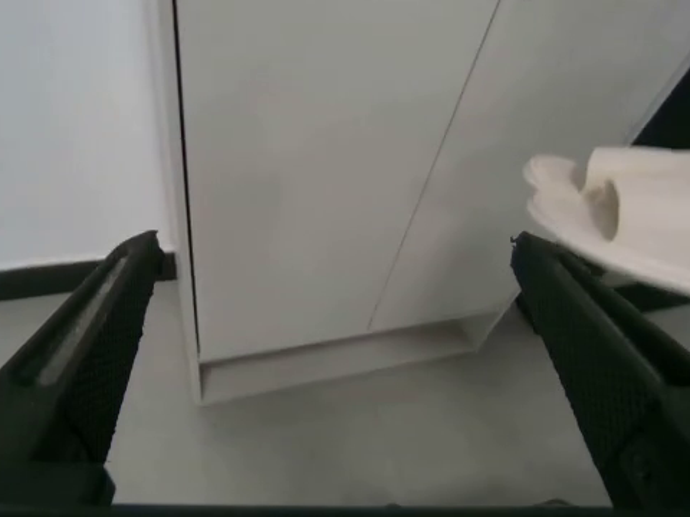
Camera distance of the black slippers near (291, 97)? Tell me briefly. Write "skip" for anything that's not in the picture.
skip
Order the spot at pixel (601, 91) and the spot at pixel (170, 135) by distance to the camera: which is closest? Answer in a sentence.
Out of the spot at pixel (601, 91) and the spot at pixel (170, 135), closest to the camera is the spot at pixel (170, 135).
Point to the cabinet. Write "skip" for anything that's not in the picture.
(318, 171)
